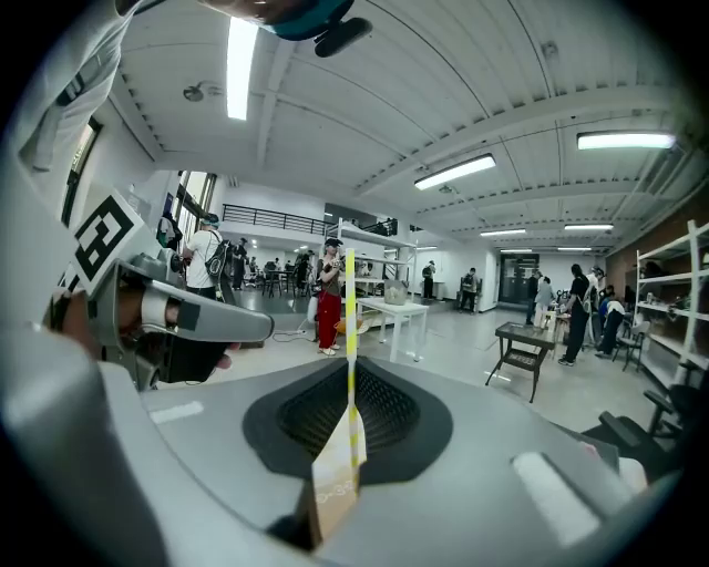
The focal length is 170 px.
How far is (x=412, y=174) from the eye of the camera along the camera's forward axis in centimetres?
255.2

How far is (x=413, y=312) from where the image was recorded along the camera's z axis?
6.167 feet

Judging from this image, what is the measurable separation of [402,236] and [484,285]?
3.421 metres

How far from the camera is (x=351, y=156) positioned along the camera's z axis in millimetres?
2253

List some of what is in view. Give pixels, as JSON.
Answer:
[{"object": "thin yellow-striped straw", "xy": [350, 322]}]

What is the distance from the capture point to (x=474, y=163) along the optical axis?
1.483m

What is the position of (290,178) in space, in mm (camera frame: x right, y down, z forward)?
(-1146, -1789, 2657)

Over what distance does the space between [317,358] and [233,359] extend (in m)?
1.062

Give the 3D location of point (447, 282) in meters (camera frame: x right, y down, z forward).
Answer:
(3.448, 0.190, 5.757)

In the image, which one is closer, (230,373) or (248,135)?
(230,373)

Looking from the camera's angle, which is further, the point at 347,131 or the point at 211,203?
the point at 211,203

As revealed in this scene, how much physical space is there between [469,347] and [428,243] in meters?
4.469

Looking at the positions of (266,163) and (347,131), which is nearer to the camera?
(347,131)

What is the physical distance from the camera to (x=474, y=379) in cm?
150.7

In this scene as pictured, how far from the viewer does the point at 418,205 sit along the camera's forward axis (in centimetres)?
378.4

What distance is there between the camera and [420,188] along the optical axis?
233.0 centimetres

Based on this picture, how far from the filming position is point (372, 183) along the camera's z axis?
9.258 feet

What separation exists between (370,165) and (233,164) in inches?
91.41
